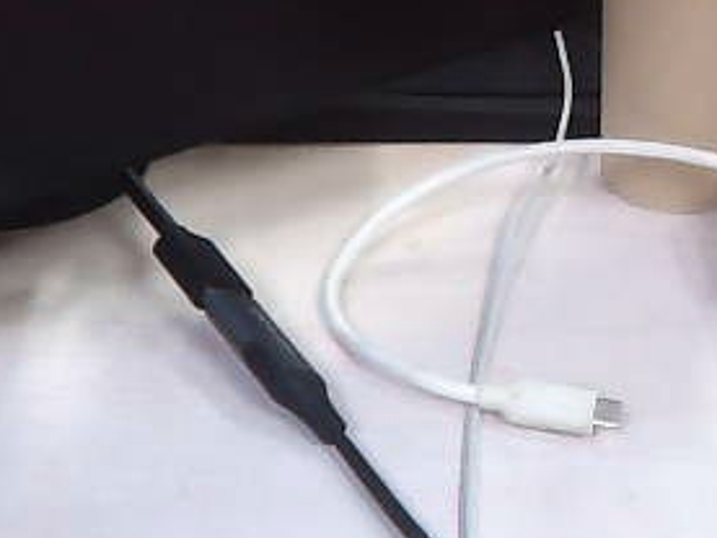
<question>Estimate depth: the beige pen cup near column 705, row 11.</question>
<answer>14.1 inches</answer>
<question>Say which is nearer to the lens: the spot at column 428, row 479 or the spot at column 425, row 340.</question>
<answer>the spot at column 428, row 479</answer>
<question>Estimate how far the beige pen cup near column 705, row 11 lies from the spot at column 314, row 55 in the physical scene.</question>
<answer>4.7 inches</answer>
